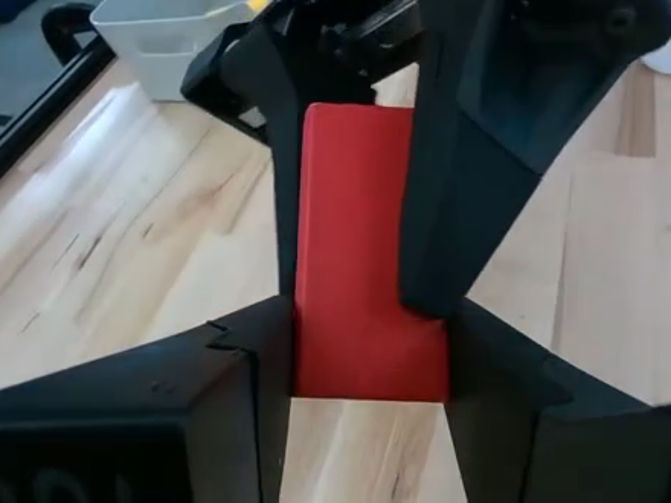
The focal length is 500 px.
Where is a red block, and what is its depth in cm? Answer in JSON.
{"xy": [372, 349], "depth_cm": 9.2}
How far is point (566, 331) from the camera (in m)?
0.241
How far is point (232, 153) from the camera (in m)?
0.381
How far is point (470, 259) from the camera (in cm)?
8.8
